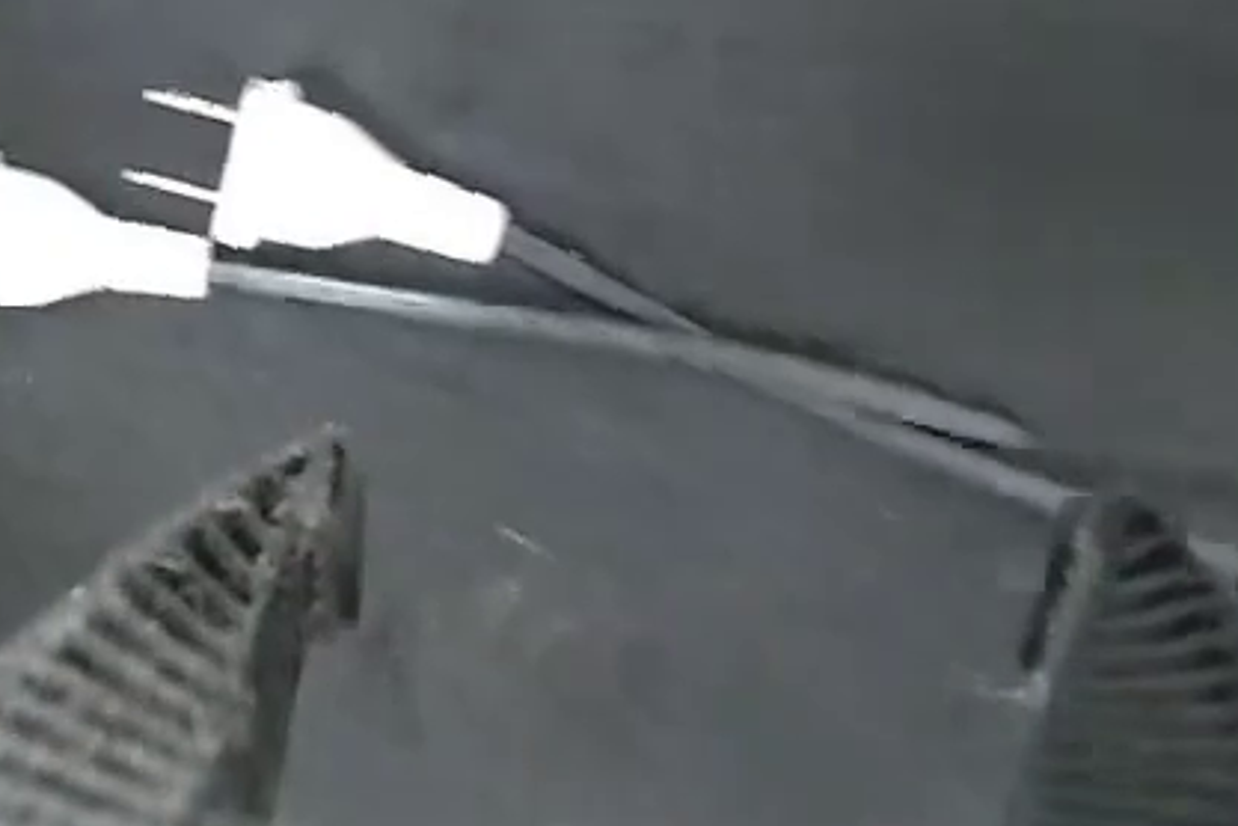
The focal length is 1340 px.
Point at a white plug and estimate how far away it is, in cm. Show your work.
Location: (22, 245)
Endpoints: (23, 169), (33, 303)
Apparent span = sqrt((33 - 23)^2 + (303 - 169)^2) = 134 px
Actual span: about 2.2 cm
Depth = focal length * actual span / apparent span = 1340 * 2.2 / 134 = 22.0 cm
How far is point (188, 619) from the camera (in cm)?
10.0
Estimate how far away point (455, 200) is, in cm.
20.7
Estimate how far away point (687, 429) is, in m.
0.216
